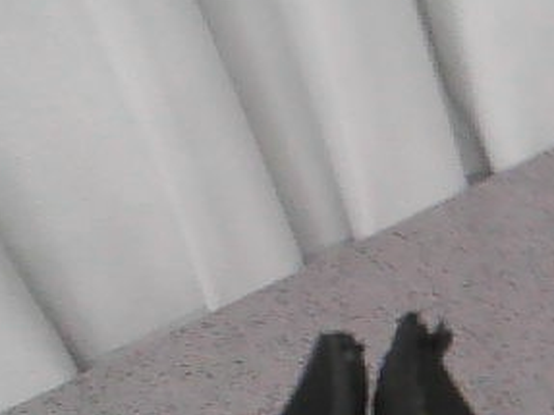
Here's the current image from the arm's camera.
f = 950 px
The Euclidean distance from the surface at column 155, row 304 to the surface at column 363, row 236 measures 14 centimetres.
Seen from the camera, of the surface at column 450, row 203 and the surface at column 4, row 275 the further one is the surface at column 450, row 203.
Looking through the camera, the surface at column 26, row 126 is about 54 centimetres away.
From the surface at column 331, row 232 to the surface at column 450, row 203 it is 9 centimetres.
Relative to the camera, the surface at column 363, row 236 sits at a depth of 65 centimetres.
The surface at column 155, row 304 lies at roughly 62 centimetres from the camera.
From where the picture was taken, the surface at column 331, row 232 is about 65 centimetres away.
